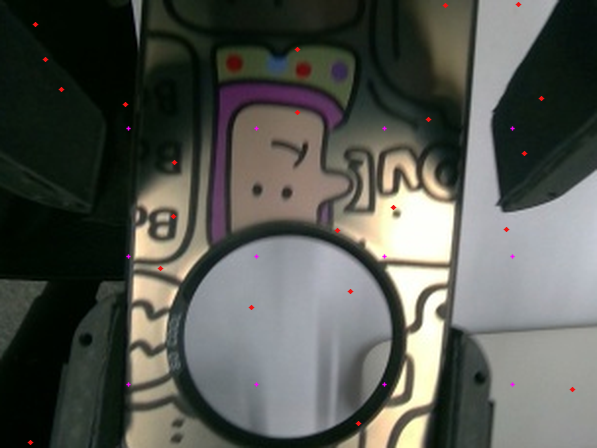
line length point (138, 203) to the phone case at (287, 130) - 3.9 centimetres
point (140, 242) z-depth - 10.4 centimetres
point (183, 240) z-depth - 10.4 centimetres
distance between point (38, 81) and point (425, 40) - 8.2 centimetres
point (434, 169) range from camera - 10.2 centimetres
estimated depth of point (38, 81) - 7.5 centimetres
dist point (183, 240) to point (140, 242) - 1.0 centimetres
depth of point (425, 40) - 10.2 centimetres
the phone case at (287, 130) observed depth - 10.3 centimetres
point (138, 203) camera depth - 10.4 centimetres
